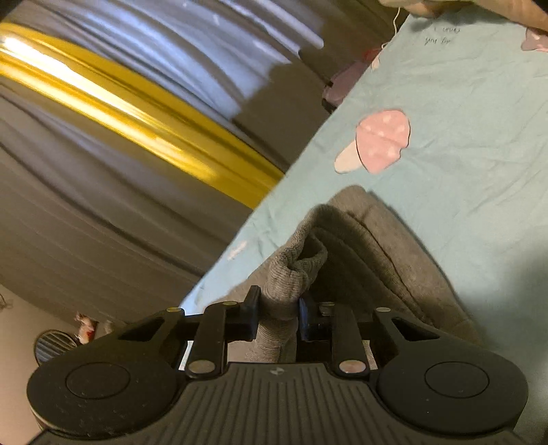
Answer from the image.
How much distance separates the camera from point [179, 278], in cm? 137.8
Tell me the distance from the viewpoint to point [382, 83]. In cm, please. 38.7
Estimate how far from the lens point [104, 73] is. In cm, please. 78.8
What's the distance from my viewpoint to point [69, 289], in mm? 1261
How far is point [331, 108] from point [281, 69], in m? 0.301
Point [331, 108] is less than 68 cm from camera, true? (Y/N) N
